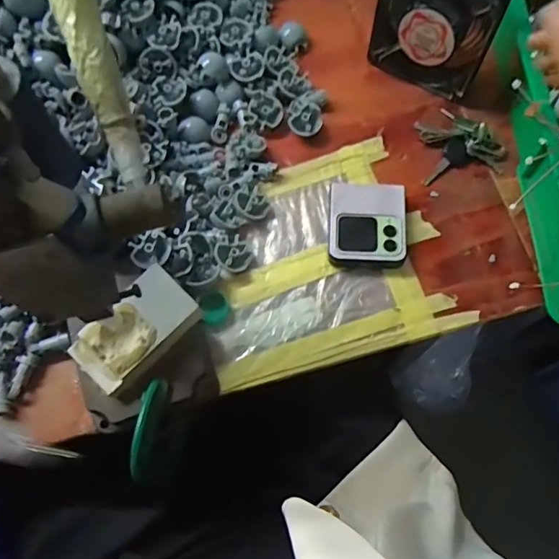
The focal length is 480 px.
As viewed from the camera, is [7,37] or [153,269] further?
[7,37]

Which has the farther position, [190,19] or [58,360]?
[190,19]

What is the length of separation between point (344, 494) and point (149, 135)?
41.3 cm

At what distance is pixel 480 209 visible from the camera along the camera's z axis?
519 mm

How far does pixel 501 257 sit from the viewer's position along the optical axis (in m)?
0.50

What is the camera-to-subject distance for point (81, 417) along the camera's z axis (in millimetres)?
458

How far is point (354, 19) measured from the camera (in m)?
0.64

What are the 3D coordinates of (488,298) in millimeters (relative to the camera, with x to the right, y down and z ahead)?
(213, 22, 479)

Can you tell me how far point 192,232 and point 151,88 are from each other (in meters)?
0.17

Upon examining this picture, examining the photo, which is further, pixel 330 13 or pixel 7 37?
pixel 330 13

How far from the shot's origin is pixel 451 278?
491mm

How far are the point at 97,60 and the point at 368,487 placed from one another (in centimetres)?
41.7

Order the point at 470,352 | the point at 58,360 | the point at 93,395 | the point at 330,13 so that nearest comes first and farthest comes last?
the point at 93,395, the point at 58,360, the point at 330,13, the point at 470,352

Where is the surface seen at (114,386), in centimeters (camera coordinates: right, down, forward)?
(-14.2, 9.5, 41.5)

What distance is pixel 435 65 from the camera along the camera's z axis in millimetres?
552

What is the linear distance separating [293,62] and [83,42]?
1.132ft

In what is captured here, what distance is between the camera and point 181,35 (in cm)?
56.9

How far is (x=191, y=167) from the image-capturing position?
53.9cm

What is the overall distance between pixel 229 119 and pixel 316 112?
0.323 ft

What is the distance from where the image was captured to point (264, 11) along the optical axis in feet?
2.06

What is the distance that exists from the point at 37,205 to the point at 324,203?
0.32 metres

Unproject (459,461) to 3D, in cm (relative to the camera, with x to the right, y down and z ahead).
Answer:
(29.8, 30.1, 75.2)

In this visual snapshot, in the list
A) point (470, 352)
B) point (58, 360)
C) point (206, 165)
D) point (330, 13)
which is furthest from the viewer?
point (470, 352)
